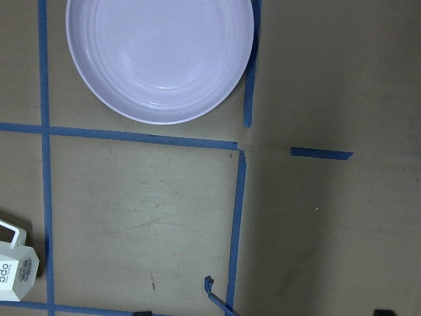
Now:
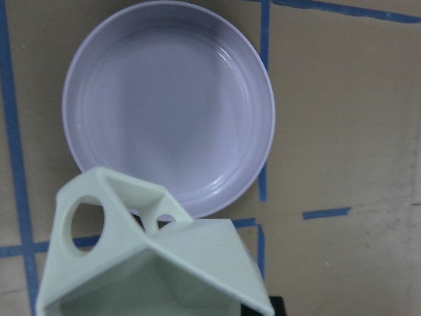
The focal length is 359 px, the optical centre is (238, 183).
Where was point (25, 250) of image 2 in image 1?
[43, 130]
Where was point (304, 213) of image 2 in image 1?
[293, 149]
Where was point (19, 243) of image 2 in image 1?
[39, 124]
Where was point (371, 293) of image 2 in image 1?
[375, 258]
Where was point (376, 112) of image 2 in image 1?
[395, 47]
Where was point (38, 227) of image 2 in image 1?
[53, 113]
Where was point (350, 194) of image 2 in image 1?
[354, 138]
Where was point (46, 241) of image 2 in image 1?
[58, 127]
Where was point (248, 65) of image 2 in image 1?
out of view
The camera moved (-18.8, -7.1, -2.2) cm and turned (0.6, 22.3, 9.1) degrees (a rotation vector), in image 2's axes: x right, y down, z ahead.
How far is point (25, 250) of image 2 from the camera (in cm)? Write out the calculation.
Match in image 1: (43, 130)
Lens distortion: small
Corrected for the turn = (43, 130) rotated by (-0.6, -22.3, -9.1) degrees = (-211, 172)
Parallax in x = -211 - 25 = -236 px
Pixels from centre = -211 - 238 = -449 px
Depth = (focal length × move right - pixels from centre × move ahead) / parallax = (359 × (-18.8) - (-449) × (-2.2)) / (-236) = (-6749.2 - 987.8) / (-236) = -7737 / (-236) = 32.8 cm
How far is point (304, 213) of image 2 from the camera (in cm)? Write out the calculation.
Match in image 1: (293, 149)
Lens distortion: small
Corrected for the turn = (293, 149) rotated by (-0.6, -22.3, -9.1) degrees = (146, 155)
Parallax in x = 146 - 304 = -158 px
Pixels from centre = 146 - 238 = -92 px
Depth = (focal length × move right - pixels from centre × move ahead) / parallax = (359 × (-18.8) - (-92) × (-2.2)) / (-158) = (-6749.2 - 202.4) / (-158) = -6951.6 / (-158) = 44.0 cm
